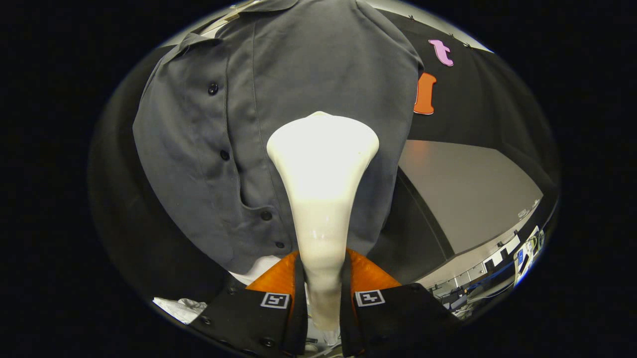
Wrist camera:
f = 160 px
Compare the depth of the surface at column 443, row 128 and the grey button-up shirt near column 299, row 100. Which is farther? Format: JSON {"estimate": "surface at column 443, row 128"}
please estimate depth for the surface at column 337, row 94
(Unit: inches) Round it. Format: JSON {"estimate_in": 6}
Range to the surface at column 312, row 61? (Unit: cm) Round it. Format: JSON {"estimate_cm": 13}
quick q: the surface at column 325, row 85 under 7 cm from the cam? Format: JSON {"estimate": false}
